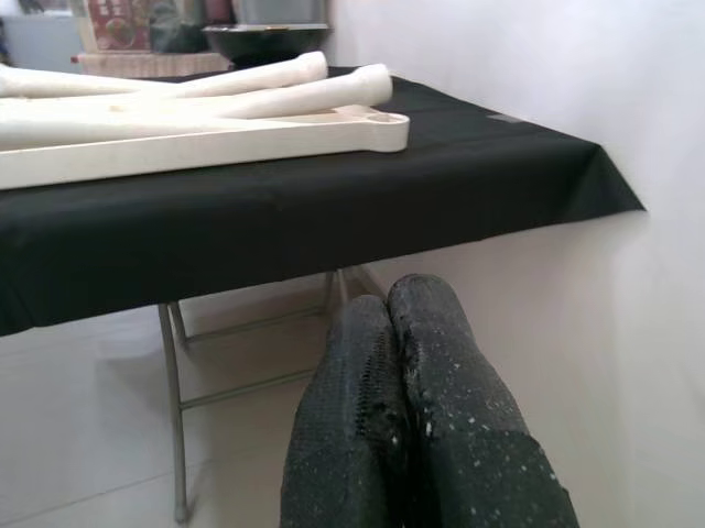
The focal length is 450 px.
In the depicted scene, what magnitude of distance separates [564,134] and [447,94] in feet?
0.948

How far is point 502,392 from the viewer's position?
0.214 ft

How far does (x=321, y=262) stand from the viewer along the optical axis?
18.98 inches

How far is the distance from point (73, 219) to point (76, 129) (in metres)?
0.112

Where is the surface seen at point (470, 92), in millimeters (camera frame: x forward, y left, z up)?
(750, -199, 280)

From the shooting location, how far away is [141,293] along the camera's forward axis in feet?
1.420

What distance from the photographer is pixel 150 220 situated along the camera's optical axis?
409mm

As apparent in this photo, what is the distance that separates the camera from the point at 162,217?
41.1 cm

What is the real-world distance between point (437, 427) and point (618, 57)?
22.88 inches

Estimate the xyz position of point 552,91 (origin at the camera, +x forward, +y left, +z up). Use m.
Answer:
(0.591, -0.266, 0.223)

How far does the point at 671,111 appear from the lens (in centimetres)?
45.7

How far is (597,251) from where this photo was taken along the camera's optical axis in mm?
565

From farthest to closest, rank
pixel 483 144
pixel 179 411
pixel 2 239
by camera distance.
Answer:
1. pixel 179 411
2. pixel 483 144
3. pixel 2 239

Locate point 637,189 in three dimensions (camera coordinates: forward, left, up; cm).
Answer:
(50.3, -32.3, 7.9)

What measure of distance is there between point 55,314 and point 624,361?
2.101ft

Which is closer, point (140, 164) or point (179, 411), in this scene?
point (140, 164)

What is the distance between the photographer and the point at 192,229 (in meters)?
0.424

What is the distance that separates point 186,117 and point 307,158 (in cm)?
13.6

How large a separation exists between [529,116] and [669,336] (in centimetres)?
33.8

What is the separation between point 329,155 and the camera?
0.511 meters

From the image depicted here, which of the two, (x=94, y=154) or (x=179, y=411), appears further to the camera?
(x=179, y=411)

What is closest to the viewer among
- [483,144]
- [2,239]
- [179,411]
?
[2,239]
